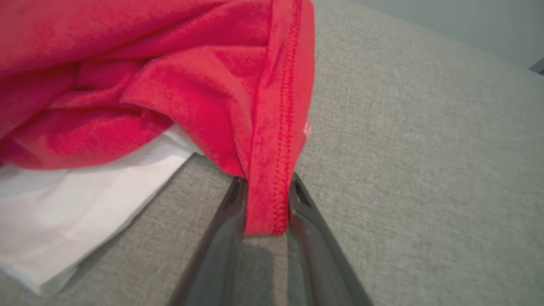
1. What depth does the camera see point x=429, y=60 at?
roughly 15.5 centimetres
2. From the camera's point of view, which is nearer: point x=474, y=106 or point x=502, y=85?
point x=474, y=106
3. distance from camera to point x=497, y=97?
roughly 14.6 centimetres
